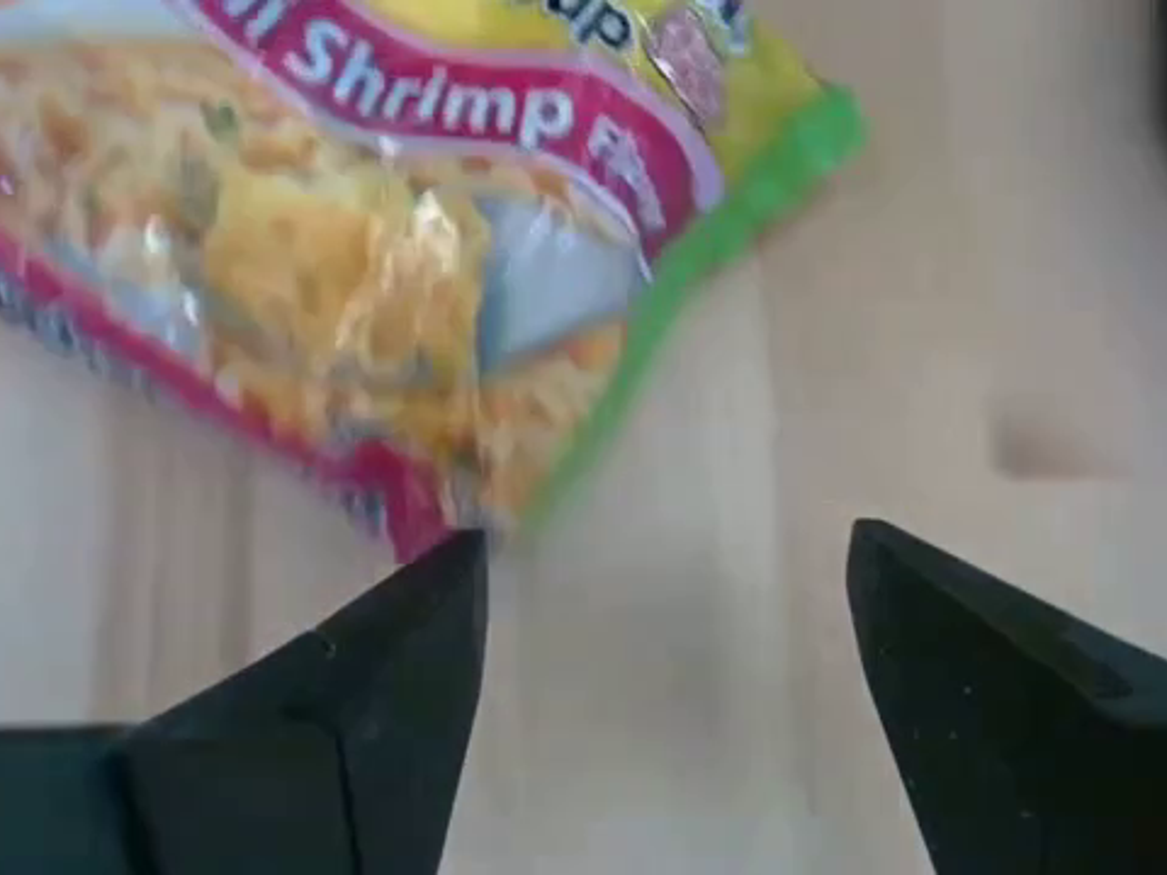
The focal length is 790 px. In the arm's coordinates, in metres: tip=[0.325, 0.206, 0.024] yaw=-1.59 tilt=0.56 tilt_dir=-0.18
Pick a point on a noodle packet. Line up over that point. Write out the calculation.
Noodle packet: at (358, 215)
Spot straight below the gripper: (627, 577)
Gap right in the picture ≈ -0.045 m
Gap up in the picture ≈ 0.054 m
Picture right, in the arm's axes = (cos(yaw), sin(yaw)) = (cos(-1.59), sin(-1.59)) = (-0.019, -1.000)
Picture up, in the arm's axes = (-sin(yaw), cos(yaw)) = (1.000, -0.019)
Move = gap right · picture right + gap up · picture up = -0.045 · (-0.019, -1.000) + 0.054 · (1.000, -0.019) = (0.055, 0.044) m
Goal = tip + move = (0.325, 0.206) + (0.055, 0.044) = (0.380, 0.250) m
Length of the move = √(0.055² + 0.044²) = 0.070 m
Lined up to begin with (within 0.02 m)? 0.070 ≥ 0.02, so no
